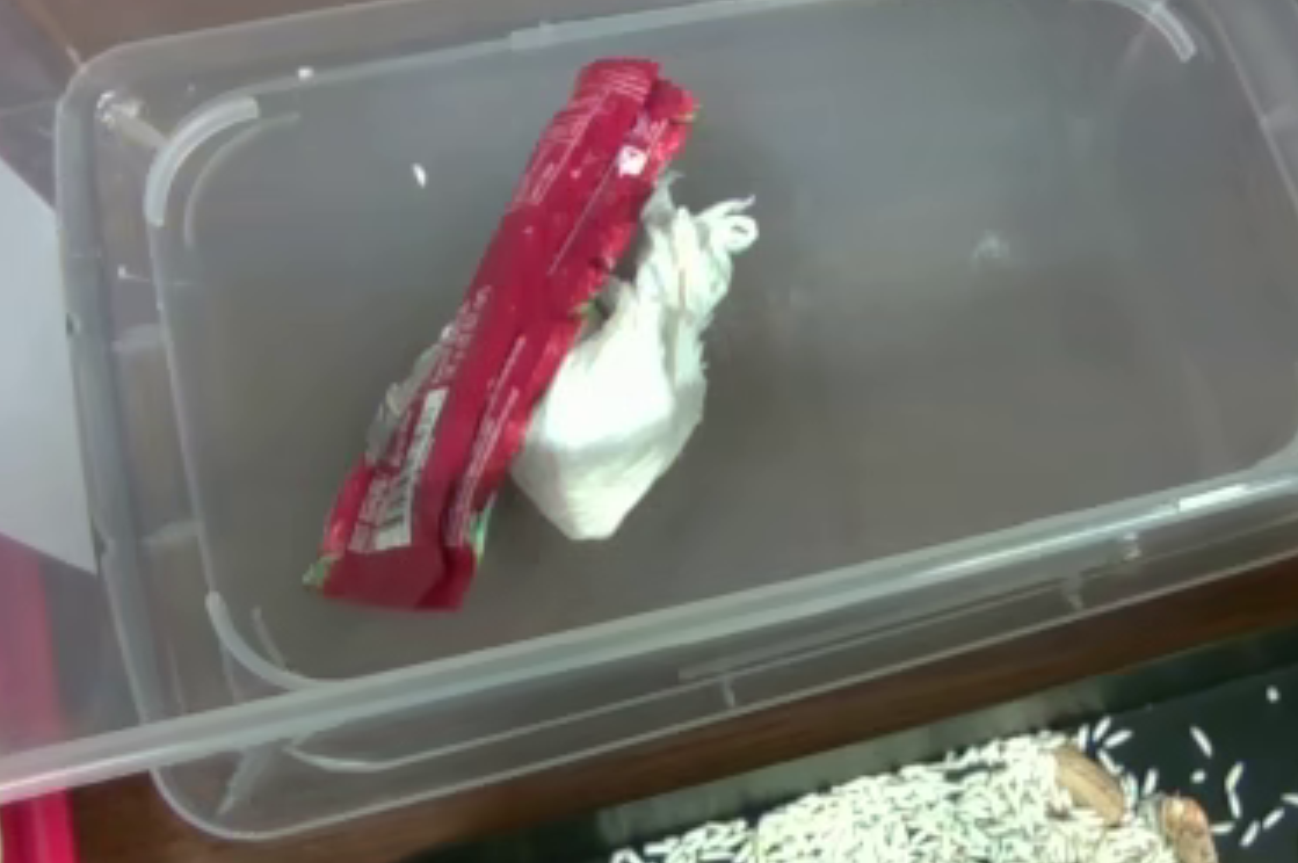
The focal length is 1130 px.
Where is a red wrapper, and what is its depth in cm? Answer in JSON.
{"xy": [408, 523], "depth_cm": 20.6}
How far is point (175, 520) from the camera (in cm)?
23.9
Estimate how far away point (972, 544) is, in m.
0.162
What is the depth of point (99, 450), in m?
0.232
